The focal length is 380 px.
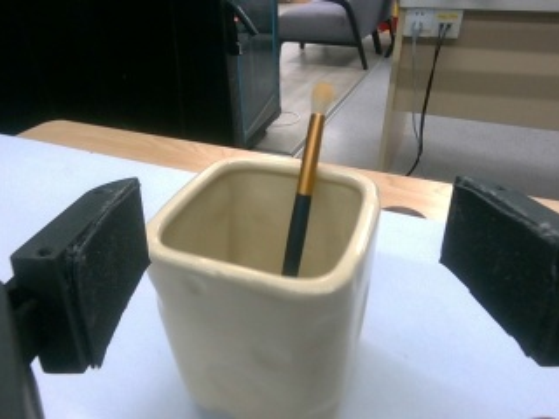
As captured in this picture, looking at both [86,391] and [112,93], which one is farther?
[112,93]

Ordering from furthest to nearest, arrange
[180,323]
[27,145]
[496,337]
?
[27,145]
[496,337]
[180,323]

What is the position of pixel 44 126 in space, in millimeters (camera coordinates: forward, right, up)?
(564, -358, 127)

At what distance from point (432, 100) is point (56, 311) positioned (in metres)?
1.494

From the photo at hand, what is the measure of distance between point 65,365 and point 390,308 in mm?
213

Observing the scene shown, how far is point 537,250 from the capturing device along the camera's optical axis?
7.7 cm

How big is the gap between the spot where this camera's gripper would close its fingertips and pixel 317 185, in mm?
70

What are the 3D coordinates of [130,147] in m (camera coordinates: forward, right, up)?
(0.491, -0.196, 0.081)

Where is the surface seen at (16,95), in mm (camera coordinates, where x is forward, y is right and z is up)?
(1169, -833, 363)

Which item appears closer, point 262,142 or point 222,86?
point 222,86

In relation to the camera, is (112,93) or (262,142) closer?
(112,93)

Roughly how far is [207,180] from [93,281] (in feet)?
0.348

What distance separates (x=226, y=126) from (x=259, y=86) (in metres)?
0.410

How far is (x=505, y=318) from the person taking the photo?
86mm

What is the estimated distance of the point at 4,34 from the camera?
1.096 m

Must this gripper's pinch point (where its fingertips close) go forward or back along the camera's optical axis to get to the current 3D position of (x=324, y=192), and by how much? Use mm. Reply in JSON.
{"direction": "forward", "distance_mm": 66}

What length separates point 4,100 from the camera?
113.7cm

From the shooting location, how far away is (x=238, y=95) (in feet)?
5.109

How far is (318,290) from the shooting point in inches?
4.56

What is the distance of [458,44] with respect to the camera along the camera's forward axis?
125.2 centimetres

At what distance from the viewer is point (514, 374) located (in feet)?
0.679

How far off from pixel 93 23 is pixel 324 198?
140.2 centimetres

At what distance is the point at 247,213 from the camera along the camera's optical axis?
0.653 ft

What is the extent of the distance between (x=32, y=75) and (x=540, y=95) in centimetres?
165.1

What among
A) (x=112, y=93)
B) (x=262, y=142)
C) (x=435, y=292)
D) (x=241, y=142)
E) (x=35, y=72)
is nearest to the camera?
(x=435, y=292)

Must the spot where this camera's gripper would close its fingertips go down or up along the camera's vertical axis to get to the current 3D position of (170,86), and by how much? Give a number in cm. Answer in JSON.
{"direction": "up", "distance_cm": 44.3}

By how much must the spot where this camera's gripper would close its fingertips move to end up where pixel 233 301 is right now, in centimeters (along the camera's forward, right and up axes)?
(1.4, -2.1, -2.4)
